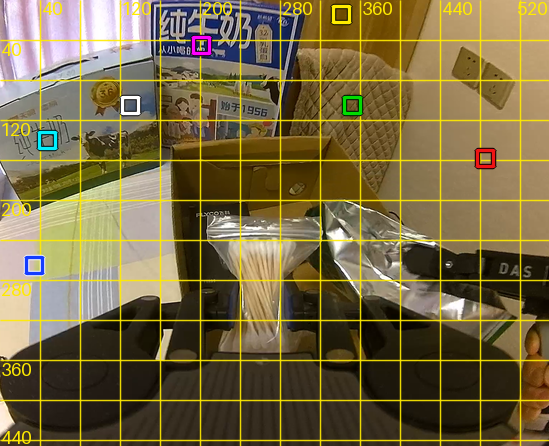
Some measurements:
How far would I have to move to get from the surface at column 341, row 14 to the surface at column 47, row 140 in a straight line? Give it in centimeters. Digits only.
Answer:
61.1
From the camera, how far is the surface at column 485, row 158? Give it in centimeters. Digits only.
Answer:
50.9
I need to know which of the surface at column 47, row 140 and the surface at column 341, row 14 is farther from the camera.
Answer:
surface at column 341, row 14
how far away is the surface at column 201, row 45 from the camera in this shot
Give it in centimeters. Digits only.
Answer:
32.9
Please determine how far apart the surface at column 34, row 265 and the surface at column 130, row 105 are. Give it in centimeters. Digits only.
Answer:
28.5
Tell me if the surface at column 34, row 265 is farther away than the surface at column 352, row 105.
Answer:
no
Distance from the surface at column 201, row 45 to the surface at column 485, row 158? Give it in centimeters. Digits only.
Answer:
67.1
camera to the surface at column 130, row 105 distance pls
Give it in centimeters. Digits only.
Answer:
33.0
